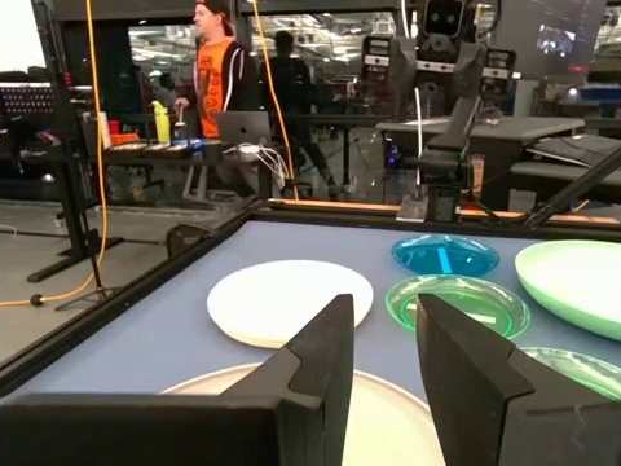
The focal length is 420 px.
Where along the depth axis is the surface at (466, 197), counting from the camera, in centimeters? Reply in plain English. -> Maybe 80.6 centimetres.
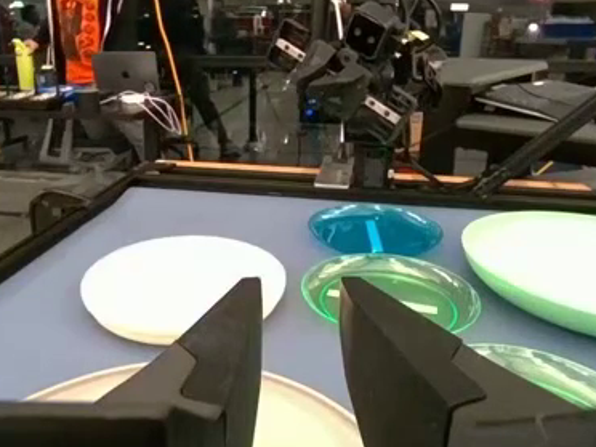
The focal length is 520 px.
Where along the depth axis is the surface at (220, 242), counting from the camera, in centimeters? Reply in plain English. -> Maybe 55.2 centimetres.
